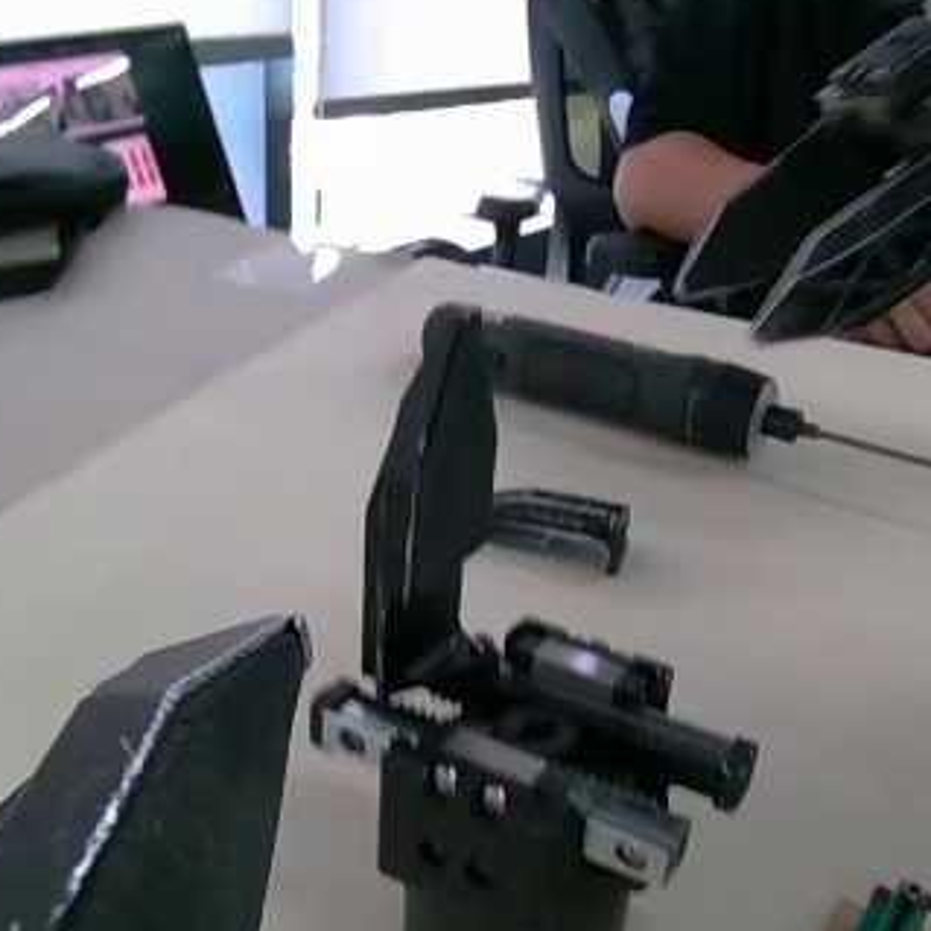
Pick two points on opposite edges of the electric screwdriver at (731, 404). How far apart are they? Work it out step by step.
Real size ≈ 4.1 cm
Edges: (720, 452), (742, 364)
Size in the image = √((742 - 720)² + (452 - 364)²) = 91 px
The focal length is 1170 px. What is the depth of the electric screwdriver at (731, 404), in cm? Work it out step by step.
Distance = focal length · real size / size in the image = 1170 · 4.1 / 91 = 52.7 cm
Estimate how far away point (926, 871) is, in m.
0.291
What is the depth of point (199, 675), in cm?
8.2
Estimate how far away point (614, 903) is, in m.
0.230
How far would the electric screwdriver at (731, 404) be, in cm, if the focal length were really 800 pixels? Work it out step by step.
Distance = focal length · real size / size in the image = 800 · 4.1 / 91 = 36.0 cm
